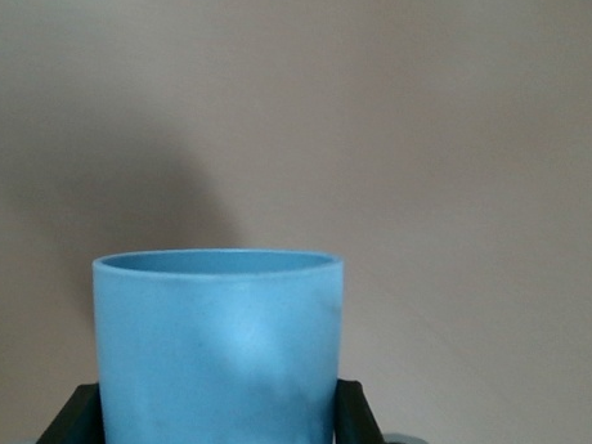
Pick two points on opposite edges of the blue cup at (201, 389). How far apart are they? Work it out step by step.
Physical size ≈ 6.6 cm
Edges: (101, 389), (333, 389)
Size in the image = 333 - 101 = 232 px
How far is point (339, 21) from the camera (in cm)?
31.6
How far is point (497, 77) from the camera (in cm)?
31.8
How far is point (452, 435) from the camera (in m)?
0.30
